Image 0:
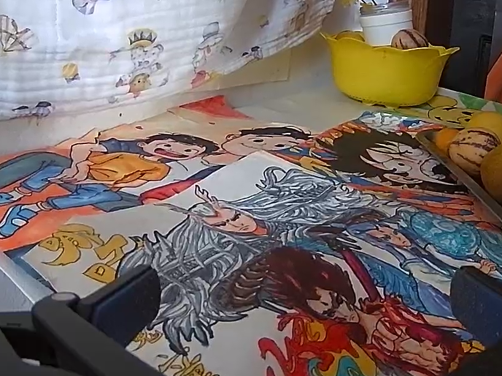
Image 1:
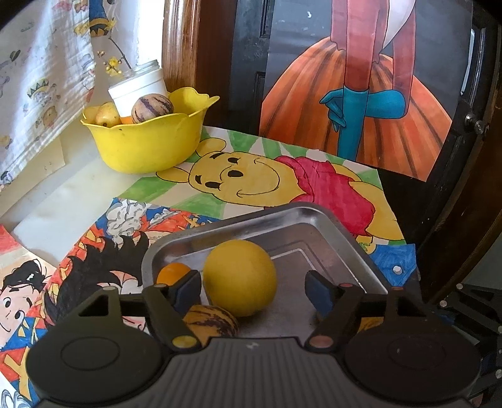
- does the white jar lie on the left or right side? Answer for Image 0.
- Right.
